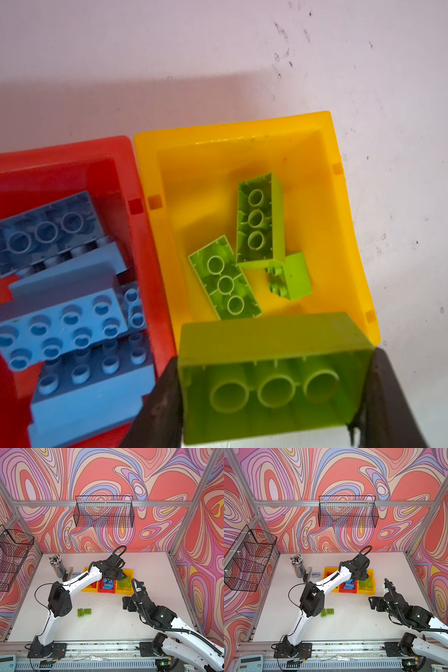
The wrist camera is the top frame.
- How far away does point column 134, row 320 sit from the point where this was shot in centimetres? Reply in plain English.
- 18.2 centimeters.
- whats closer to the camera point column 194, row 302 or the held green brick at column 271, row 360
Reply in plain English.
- The held green brick at column 271, row 360 is the nearer one.
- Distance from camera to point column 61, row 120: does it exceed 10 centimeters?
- Yes.
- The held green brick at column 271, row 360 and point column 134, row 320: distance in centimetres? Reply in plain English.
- That's roughly 12.3 centimeters.
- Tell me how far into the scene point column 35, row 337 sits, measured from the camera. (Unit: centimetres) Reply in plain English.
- It's roughly 14.8 centimeters from the lens.
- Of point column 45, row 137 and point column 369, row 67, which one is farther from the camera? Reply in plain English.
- Point column 369, row 67 is more distant.
